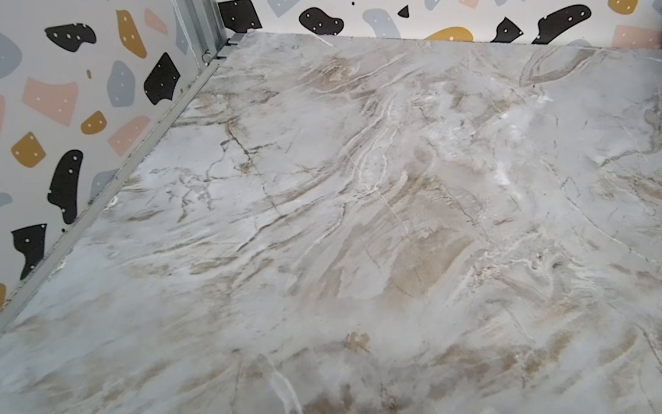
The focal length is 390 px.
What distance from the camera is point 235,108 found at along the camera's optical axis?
349 mm

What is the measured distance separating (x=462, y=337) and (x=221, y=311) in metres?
0.125

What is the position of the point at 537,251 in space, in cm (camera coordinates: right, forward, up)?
(11.7, 21.0, -2.4)

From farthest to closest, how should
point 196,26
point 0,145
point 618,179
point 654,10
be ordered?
point 196,26 → point 654,10 → point 0,145 → point 618,179

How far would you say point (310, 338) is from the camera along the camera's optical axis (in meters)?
0.191

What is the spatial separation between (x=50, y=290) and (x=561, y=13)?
0.472m

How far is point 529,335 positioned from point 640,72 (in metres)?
0.278

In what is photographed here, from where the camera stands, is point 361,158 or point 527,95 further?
point 527,95

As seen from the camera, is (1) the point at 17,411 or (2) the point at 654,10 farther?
(2) the point at 654,10

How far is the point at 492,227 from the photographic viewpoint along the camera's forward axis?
0.740ft

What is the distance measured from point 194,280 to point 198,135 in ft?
0.447

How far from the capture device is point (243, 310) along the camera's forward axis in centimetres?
20.8

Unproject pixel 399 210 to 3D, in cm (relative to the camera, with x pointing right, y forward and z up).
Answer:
(4.4, 24.5, -0.3)

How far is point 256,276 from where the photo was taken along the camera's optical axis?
22.3 cm

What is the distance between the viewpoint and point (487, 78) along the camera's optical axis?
0.340 meters

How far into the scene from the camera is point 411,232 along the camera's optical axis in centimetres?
23.0

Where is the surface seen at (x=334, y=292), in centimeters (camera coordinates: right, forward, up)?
(0.2, 20.8, -4.4)

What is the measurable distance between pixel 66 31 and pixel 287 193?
0.728 feet

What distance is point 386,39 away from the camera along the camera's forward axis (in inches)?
16.01

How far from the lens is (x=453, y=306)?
0.193 metres

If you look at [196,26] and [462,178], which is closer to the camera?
[462,178]

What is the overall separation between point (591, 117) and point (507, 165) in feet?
0.290

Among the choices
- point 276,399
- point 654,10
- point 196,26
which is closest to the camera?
point 276,399
